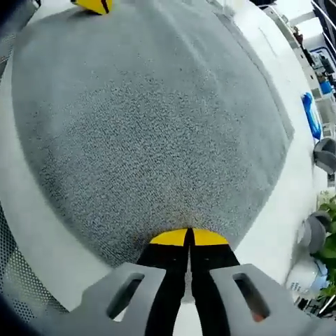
Q: How far does the surface at [228, 85] lie from the point of view of this shot? Measure in inches. Return JSON.
A: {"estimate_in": 5.7}
Q: Depth reading at the surface at [190, 208]? Measure in inches. Return JSON.
A: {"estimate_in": 4.7}
Q: What's the distance between the surface at [144, 265] and the surface at [228, 85]? Measure in inches. Return JSON.
A: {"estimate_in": 7.3}
Q: how far between the surface at [106, 145] and the surface at [190, 208]
Measure in inches. Return JSON.
A: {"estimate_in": 3.2}
